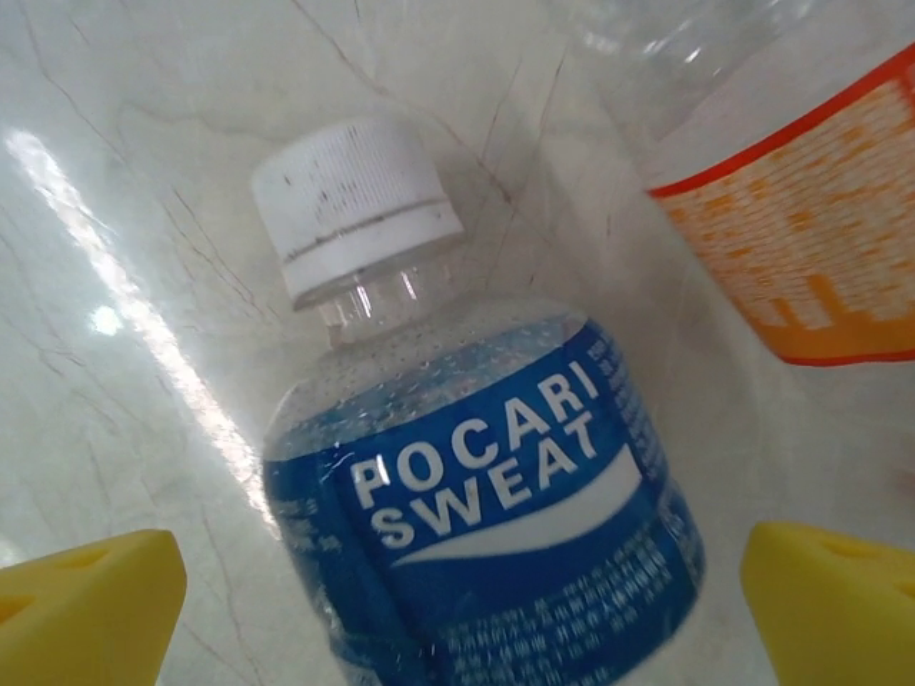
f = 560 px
- If a horizontal line sweeps down the photo from its top edge, which would it touch first, the white cap seen at [359, 207] or the blue-labelled Pocari Sweat bottle seen at [486, 488]? Return JSON.
- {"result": "the white cap"}
- Someone meant to say 'the right one' of the orange-labelled bottle seen at [801, 215] and the blue-labelled Pocari Sweat bottle seen at [486, 488], as the camera sees them, but said 'the left one' by mistake. Which did they intend, the blue-labelled Pocari Sweat bottle seen at [486, 488] or the orange-labelled bottle seen at [801, 215]? Return JSON.
- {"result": "the orange-labelled bottle"}
- Putting the orange-labelled bottle seen at [801, 215] and the white cap seen at [359, 207] in a lunchbox without changing their sideways order in the image, on which side does the white cap seen at [359, 207] end up: right or left? Return JSON.
- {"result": "left"}
